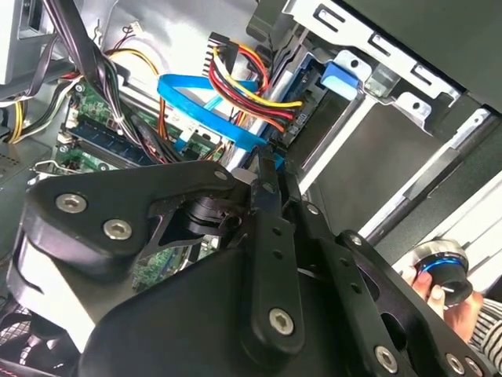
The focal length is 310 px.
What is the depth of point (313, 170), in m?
0.17
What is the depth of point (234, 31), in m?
0.27
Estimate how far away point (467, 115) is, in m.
0.13
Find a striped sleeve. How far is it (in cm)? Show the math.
Pixel: (487, 338)
Opposite edges: (486, 298), (486, 356)
Apparent span = 356 − 298 = 58 px
Physical span ≈ 11.5 cm
Distance = focal length × physical span ÷ apparent span = 310 × 11.5 ÷ 58 = 61.5 cm
